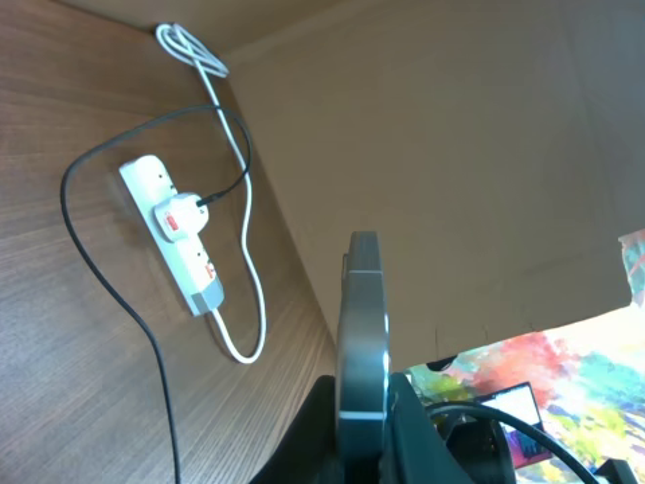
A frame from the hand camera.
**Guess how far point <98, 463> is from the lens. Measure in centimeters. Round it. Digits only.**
38

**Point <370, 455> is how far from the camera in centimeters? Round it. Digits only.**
7

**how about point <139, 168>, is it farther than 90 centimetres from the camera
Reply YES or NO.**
NO

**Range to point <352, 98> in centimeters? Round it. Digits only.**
85

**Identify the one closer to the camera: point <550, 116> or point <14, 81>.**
point <14, 81>

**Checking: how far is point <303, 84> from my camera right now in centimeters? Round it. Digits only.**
86

